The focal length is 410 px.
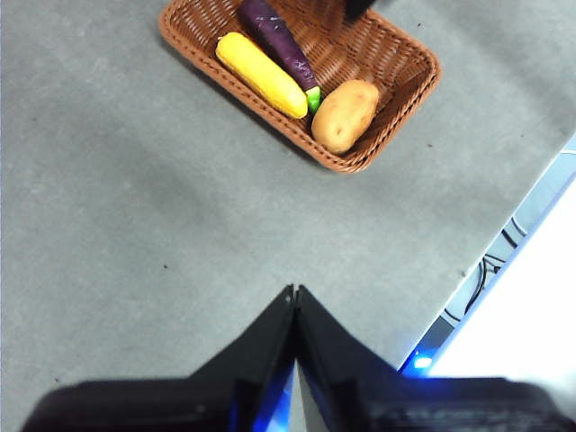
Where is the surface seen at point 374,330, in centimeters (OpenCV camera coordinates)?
(8.6, 12.3, 44.0)

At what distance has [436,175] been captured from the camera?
1.643ft

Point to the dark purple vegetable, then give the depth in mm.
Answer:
(274, 37), 477 mm

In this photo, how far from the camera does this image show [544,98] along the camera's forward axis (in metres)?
0.55

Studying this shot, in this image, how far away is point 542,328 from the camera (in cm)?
45.7

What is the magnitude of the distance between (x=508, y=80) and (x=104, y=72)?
1.713ft

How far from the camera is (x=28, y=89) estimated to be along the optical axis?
0.49m

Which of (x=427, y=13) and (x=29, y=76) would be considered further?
(x=427, y=13)

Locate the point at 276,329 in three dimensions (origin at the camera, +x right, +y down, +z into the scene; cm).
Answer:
(-0.4, 2.7, 9.8)

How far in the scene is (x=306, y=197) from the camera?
479 millimetres

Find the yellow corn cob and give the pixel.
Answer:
(262,74)

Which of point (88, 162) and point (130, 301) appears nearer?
point (130, 301)

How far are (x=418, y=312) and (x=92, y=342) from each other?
34.1 cm

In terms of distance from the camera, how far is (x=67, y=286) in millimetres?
428

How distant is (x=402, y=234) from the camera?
1.557ft

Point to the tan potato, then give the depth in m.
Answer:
[344, 116], 0.458 m

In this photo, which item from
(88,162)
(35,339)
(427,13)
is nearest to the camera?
(35,339)

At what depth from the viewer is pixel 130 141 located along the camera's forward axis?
483 mm

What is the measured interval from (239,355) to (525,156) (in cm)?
53.9

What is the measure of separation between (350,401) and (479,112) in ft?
1.81

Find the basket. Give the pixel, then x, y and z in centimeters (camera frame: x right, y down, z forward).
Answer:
[396, 58], at (12.3, -19.1, 49.8)
